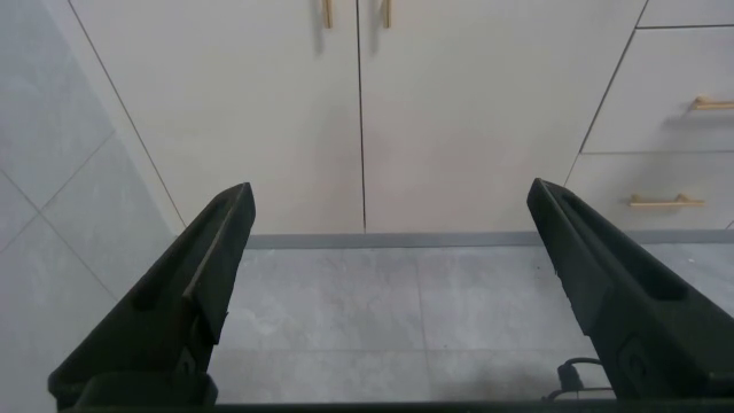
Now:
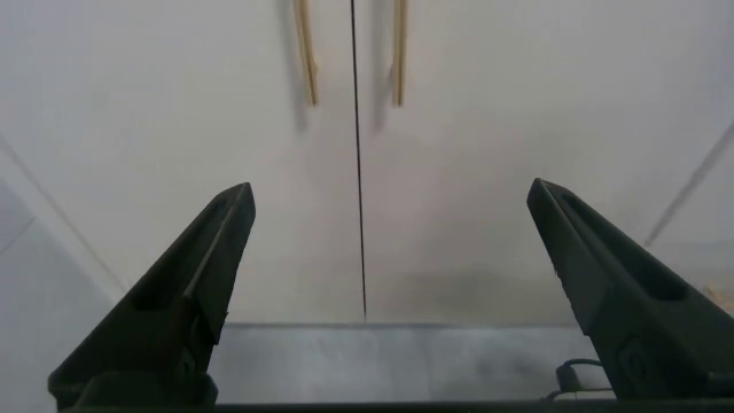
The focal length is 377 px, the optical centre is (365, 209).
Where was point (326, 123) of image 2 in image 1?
[337, 44]
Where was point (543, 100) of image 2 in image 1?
[480, 28]
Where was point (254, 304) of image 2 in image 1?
[277, 207]
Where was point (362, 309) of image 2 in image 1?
[361, 214]
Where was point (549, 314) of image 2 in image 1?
[508, 224]
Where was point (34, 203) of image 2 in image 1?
[131, 108]
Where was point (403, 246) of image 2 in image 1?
[391, 150]
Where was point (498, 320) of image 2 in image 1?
[468, 229]
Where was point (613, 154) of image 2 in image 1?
[533, 71]
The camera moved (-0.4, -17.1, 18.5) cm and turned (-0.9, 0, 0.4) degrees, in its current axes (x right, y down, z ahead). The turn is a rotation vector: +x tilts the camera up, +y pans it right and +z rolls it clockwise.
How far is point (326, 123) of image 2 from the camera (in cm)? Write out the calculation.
Match in image 1: (337, 44)
Lens distortion: small
With the camera's turn undone = (337, 44) rotated by (0.9, 0, -0.4) degrees = (336, 37)
Disparity in y = 37 - 123 = -86 px
Pixels from centre = 37 - 209 = -172 px
Depth = (focal length * move down - pixels from centre * move ahead) / disparity = (377 * (-17.1) - (-172) * 18.5) / (-86) = (-6446.7 - (-3182)) / (-86) = -3264.7 / (-86) = 38.0 cm
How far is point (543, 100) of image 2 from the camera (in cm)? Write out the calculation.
Match in image 1: (480, 28)
Lens distortion: small
With the camera's turn undone = (480, 28) rotated by (0.9, 0, -0.4) degrees = (480, 20)
Disparity in y = 20 - 100 = -80 px
Pixels from centre = 20 - 209 = -189 px
Depth = (focal length * move down - pixels from centre * move ahead) / disparity = (377 * (-17.1) - (-189) * 18.5) / (-80) = (-6446.7 - (-3496.5)) / (-80) = -2950.2 / (-80) = 36.9 cm
